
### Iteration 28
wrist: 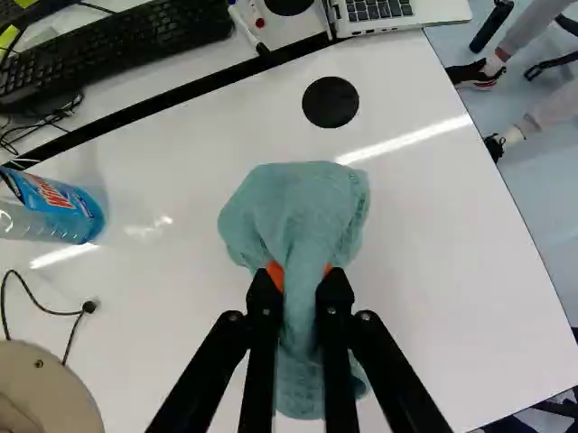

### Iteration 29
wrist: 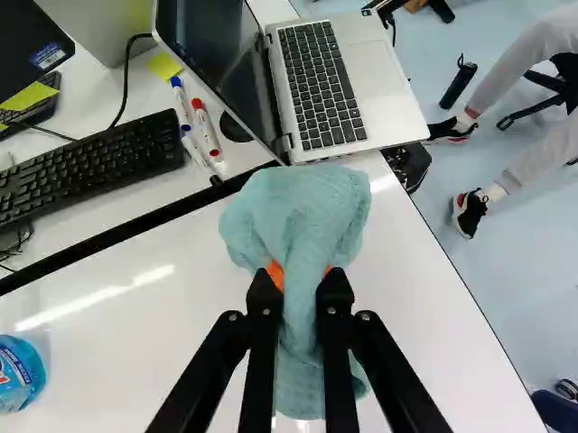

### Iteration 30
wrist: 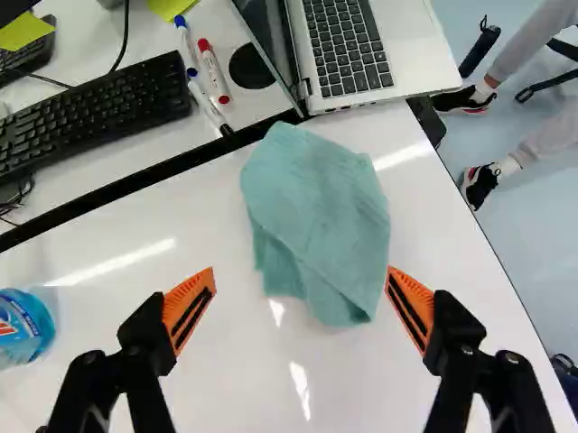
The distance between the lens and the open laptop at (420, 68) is 30.7 centimeters.
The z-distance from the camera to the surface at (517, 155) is 88.8 centimeters.

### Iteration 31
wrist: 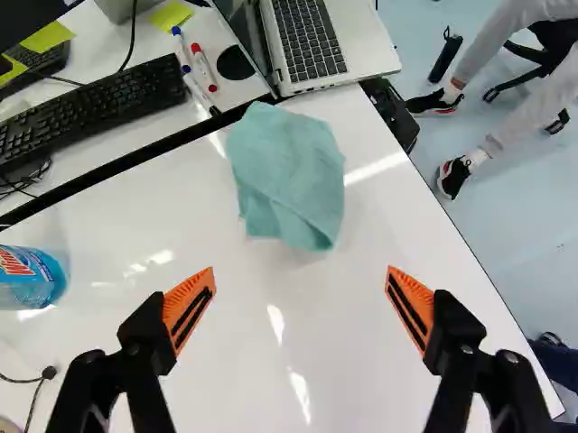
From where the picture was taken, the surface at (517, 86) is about 126.1 centimeters away.
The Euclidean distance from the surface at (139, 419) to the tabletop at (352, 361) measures 27.5 centimeters.
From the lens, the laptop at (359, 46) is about 39.7 centimeters away.
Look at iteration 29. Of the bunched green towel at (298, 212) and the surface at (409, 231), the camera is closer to the bunched green towel at (298, 212).
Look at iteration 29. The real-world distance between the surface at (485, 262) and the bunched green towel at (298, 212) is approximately 128.6 centimeters.
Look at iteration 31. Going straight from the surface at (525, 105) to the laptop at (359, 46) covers 98.2 centimeters.
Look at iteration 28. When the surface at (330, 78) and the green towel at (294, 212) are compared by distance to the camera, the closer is the green towel at (294, 212).
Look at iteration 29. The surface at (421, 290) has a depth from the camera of 29.1 centimeters.
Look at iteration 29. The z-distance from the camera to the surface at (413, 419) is 7.8 centimeters.
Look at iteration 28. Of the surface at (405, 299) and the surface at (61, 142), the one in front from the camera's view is the surface at (405, 299).
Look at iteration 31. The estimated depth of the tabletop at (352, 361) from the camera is 29.0 centimeters.
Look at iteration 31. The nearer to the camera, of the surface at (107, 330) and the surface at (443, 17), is the surface at (107, 330).
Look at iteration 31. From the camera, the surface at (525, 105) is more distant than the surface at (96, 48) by 40.6 centimeters.
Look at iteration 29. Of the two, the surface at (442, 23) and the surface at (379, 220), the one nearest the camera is the surface at (379, 220).
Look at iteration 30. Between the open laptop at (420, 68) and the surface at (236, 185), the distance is 31.6 centimeters.
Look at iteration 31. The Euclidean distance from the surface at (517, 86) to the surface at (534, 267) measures 110.0 centimeters.
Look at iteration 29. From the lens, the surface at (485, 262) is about 102.2 centimeters away.
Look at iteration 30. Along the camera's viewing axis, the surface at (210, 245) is 30.3 centimeters out.
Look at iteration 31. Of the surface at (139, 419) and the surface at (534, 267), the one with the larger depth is the surface at (534, 267).
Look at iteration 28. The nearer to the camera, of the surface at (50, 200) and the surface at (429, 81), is the surface at (50, 200).
